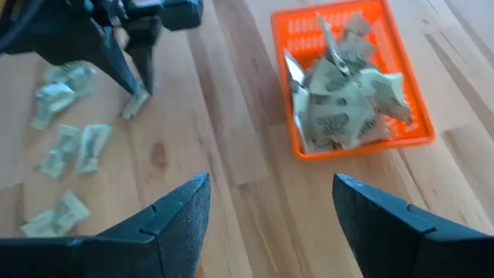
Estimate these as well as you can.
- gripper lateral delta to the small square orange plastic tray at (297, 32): right by 3.8 cm
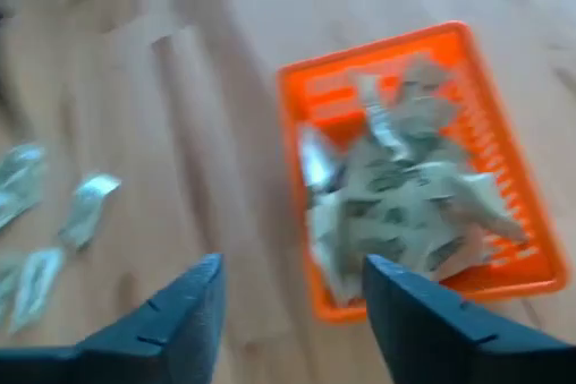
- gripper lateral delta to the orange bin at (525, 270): right by 11.6 cm
